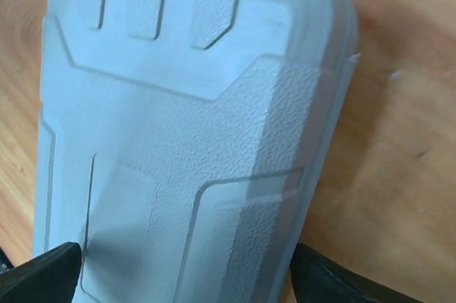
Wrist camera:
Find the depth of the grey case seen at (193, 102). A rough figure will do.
Approximately 11 cm.

